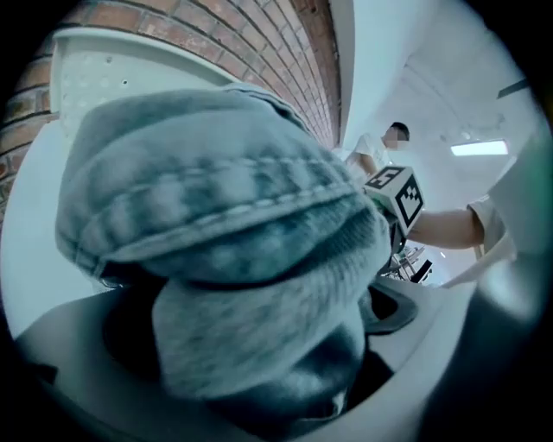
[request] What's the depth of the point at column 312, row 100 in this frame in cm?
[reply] 66 centimeters
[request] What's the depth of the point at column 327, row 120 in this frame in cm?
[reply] 106 centimeters
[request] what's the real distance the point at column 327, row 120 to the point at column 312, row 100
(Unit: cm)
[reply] 52 centimeters
